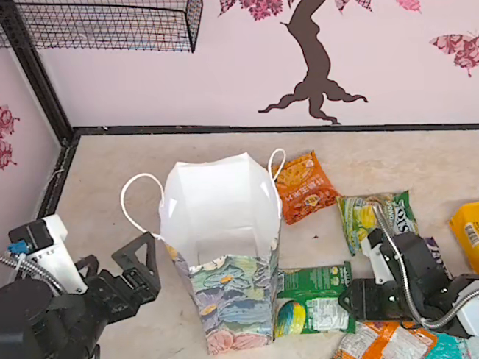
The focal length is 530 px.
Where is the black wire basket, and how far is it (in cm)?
(122, 5), 81.4 cm
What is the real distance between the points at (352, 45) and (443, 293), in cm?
61.3
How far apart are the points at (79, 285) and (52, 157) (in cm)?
75.5
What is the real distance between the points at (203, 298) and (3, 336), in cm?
33.4
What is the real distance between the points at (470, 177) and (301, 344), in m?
0.527
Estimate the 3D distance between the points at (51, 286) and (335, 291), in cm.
54.5
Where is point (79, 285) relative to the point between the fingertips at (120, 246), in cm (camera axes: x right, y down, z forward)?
-1.0, 2.9, -10.0
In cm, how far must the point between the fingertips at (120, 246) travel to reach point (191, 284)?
11.0
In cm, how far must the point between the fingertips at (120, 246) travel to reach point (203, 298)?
14.7
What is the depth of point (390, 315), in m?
0.831
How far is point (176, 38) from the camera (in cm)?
88.8
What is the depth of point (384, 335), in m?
0.892
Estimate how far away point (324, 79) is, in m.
1.191
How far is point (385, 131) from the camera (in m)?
1.234
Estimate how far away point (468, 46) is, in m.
1.141
